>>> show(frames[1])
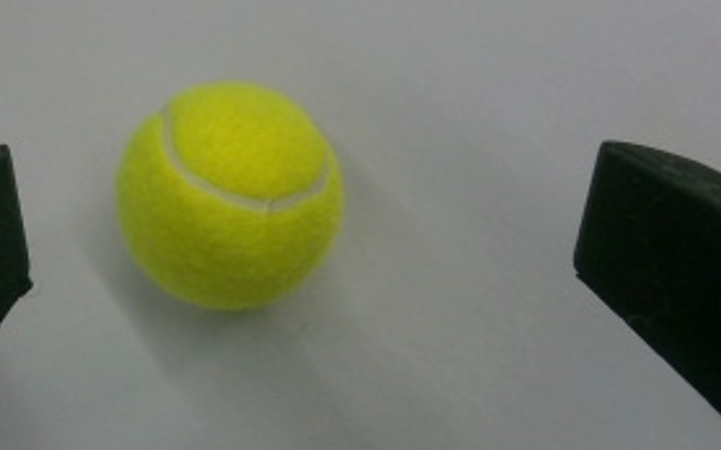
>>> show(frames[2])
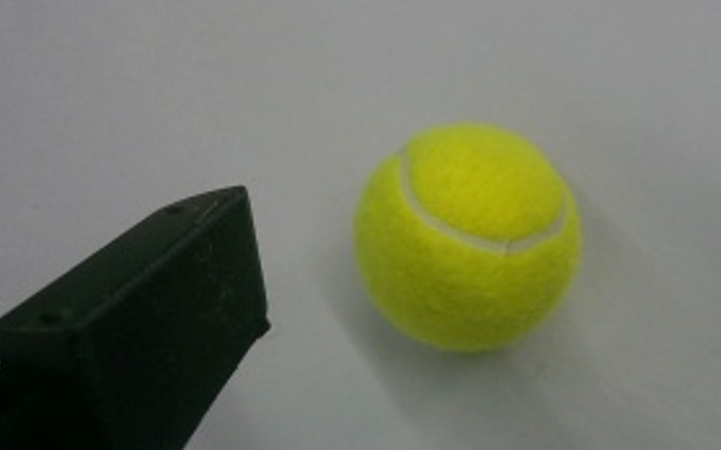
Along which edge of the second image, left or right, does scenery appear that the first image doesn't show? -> Left.
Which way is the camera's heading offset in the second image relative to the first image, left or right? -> Left.
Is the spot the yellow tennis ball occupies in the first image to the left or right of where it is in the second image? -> Left.
